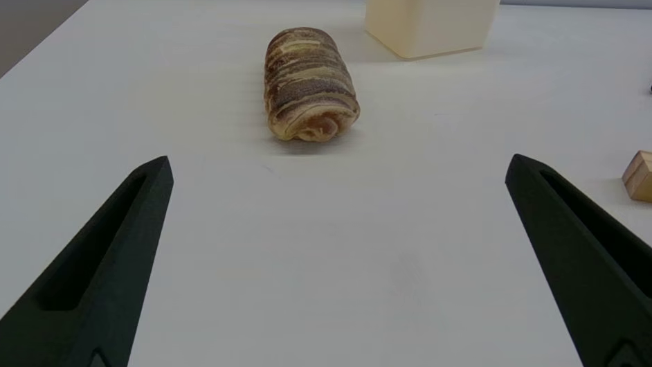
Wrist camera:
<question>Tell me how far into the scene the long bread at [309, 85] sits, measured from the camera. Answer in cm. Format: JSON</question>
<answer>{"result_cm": 32.2}</answer>
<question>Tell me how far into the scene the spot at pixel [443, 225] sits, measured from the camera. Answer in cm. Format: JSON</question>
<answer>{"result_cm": 28.0}</answer>
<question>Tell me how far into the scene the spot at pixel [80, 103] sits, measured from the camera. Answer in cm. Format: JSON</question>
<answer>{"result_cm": 37.2}</answer>
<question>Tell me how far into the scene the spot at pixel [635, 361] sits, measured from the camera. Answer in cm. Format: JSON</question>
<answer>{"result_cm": 7.6}</answer>
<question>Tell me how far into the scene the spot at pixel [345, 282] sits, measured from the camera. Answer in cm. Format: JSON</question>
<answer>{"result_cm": 24.3}</answer>
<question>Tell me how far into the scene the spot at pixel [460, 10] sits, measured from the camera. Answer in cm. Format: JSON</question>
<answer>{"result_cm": 43.7}</answer>
